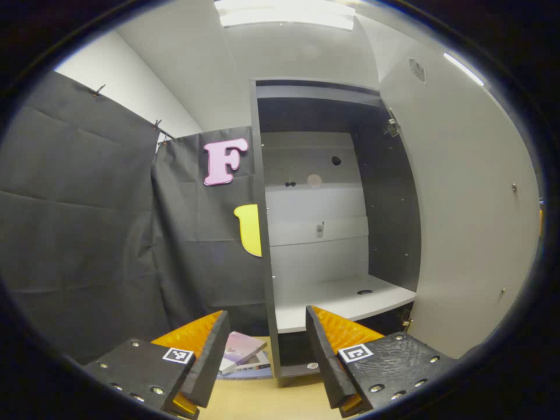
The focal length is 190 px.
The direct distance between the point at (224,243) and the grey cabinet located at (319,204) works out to 54.4 centimetres.
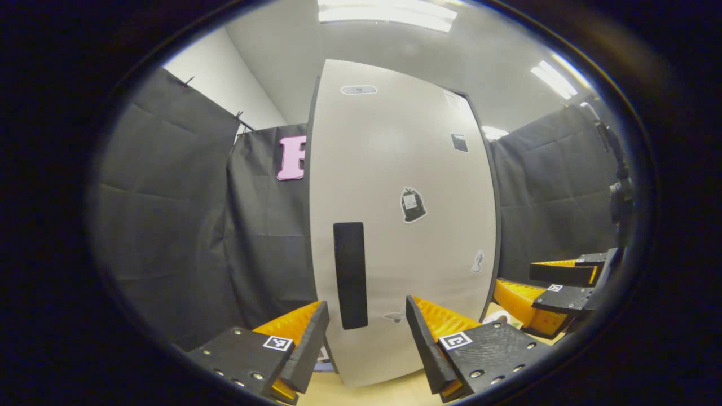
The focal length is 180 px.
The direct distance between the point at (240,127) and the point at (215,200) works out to 70.4 centimetres.
